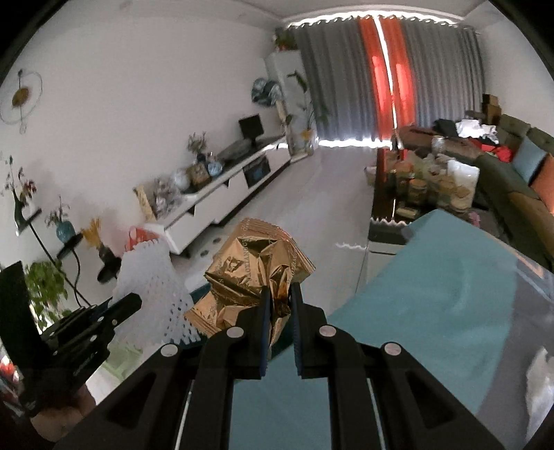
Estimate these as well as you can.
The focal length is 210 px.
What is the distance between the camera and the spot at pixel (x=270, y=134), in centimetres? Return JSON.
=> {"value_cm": 287.5}
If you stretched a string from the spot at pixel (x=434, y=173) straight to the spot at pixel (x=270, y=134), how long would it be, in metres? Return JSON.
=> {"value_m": 2.561}
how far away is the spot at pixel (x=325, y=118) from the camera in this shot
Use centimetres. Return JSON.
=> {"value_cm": 315.0}
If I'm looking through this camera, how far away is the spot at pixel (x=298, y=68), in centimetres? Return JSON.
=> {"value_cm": 253.9}
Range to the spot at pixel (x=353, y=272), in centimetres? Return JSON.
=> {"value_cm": 118.5}
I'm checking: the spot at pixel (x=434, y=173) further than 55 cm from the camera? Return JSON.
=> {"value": true}
